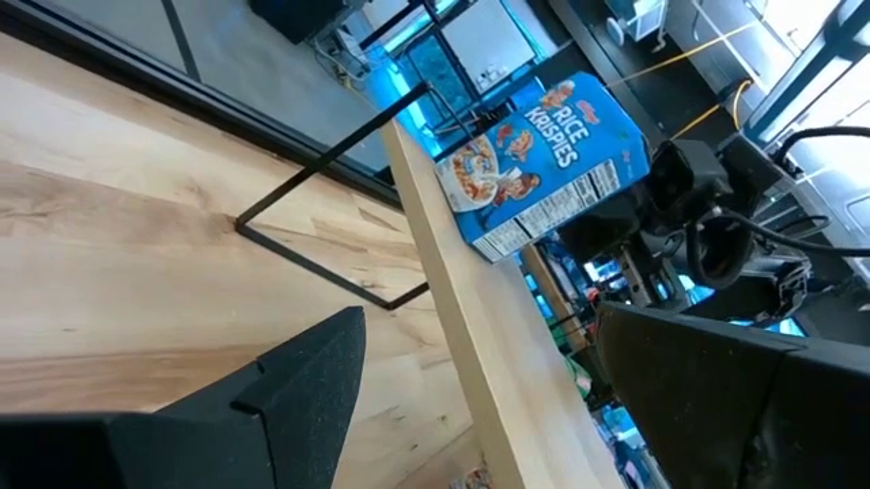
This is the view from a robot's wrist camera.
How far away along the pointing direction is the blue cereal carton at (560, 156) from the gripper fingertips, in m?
0.16 metres
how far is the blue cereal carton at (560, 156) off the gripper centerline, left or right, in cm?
6 centimetres to the right
